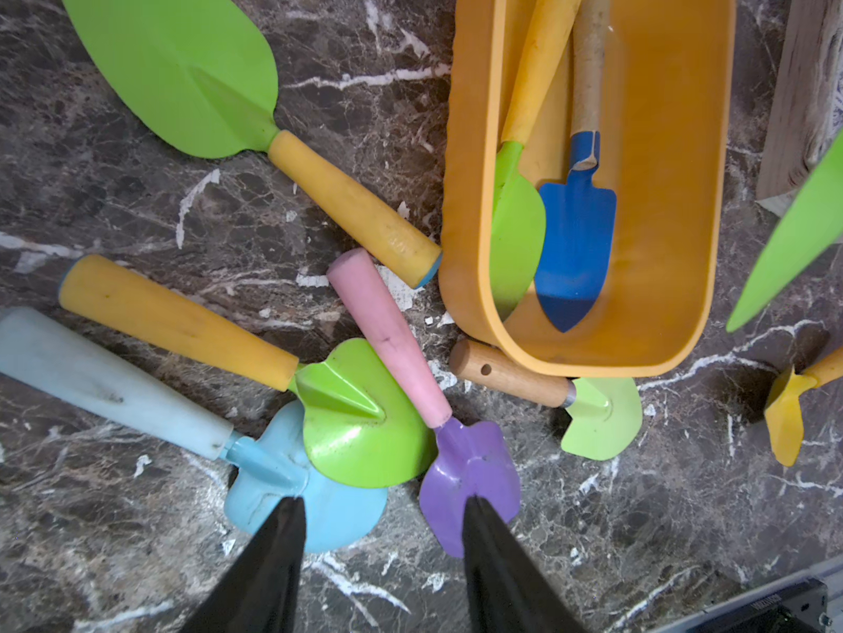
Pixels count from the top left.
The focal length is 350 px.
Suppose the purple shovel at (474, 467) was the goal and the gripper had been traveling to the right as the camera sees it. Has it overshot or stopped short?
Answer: stopped short
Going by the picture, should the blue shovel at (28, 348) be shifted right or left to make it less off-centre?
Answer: right
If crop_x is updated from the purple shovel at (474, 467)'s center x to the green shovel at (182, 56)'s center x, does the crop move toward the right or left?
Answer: left
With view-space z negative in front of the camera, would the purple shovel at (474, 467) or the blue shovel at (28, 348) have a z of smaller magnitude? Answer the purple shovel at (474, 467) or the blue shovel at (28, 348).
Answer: the blue shovel
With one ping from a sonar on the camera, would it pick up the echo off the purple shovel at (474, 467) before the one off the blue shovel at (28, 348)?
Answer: no
